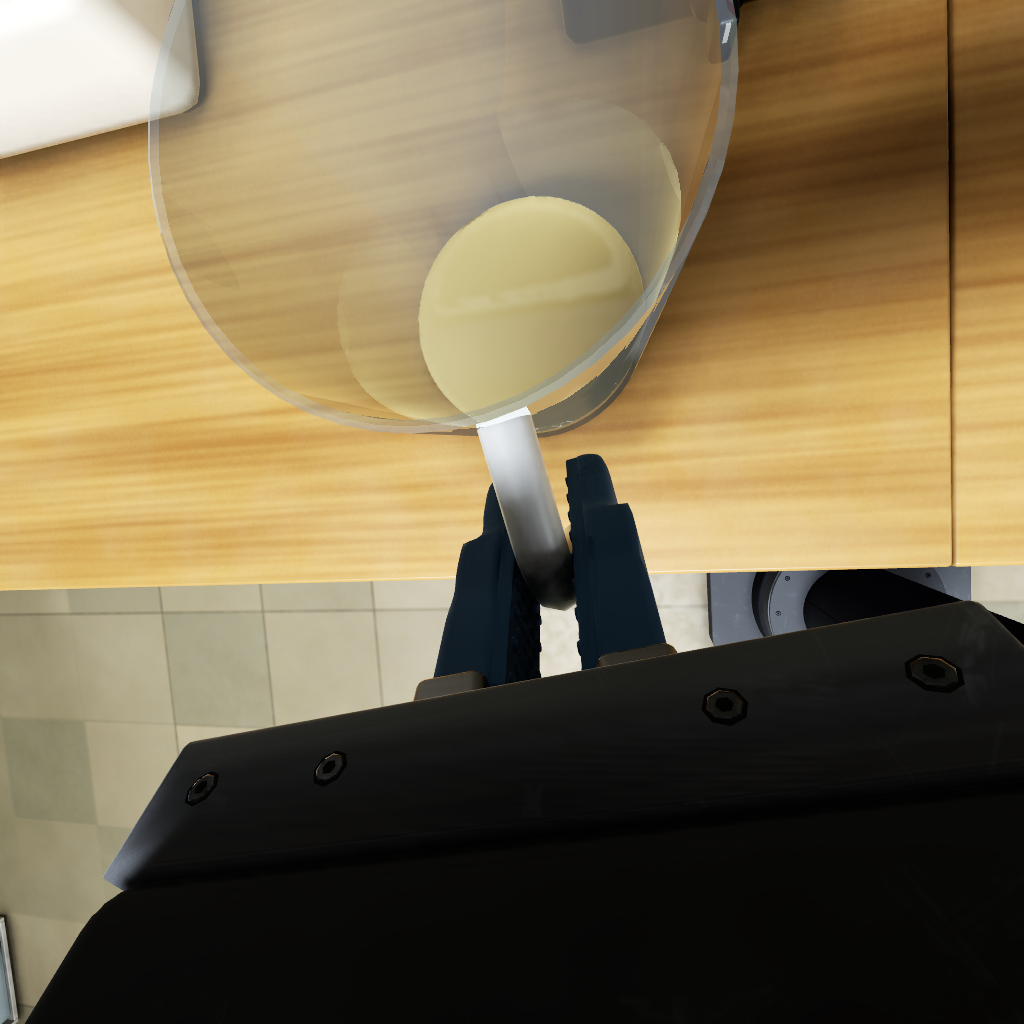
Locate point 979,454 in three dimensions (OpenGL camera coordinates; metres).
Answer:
(0.191, 0.024, -0.213)

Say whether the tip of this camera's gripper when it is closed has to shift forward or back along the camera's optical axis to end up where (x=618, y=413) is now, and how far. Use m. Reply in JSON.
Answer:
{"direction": "forward", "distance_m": 0.087}

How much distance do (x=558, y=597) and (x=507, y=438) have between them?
3.7 cm

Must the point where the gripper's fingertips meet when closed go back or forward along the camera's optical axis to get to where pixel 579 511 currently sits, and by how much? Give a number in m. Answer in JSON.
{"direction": "back", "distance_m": 0.031}

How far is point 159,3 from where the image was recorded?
0.784 ft

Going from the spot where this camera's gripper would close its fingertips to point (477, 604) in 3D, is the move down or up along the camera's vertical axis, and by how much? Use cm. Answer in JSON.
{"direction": "down", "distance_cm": 2.4}

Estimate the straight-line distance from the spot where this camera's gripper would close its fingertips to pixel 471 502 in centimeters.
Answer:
11.0

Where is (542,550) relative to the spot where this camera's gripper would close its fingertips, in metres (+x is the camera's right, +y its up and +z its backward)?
(-0.006, -0.013, 0.046)

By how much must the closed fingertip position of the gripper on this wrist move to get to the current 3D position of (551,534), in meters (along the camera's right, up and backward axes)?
(-0.004, -0.010, 0.046)

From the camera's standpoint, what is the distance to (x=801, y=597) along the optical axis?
91.9cm

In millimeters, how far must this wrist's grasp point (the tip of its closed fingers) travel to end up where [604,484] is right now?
26

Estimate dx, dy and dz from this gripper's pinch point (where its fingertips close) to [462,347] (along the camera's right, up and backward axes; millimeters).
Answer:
(-33, 64, -64)

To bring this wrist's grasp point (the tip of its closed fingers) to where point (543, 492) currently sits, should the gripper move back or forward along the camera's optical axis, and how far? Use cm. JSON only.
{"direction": "back", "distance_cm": 4.7}

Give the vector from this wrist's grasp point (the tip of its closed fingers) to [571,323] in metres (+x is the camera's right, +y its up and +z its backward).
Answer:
(0.012, 0.070, -0.054)

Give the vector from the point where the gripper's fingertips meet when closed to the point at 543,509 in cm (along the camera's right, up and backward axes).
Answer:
(-0.6, -0.5, 4.7)

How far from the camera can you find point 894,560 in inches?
8.76

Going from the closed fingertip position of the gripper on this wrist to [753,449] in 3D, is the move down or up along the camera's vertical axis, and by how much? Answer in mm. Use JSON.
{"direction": "up", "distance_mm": 22}

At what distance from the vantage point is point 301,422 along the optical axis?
0.275 m
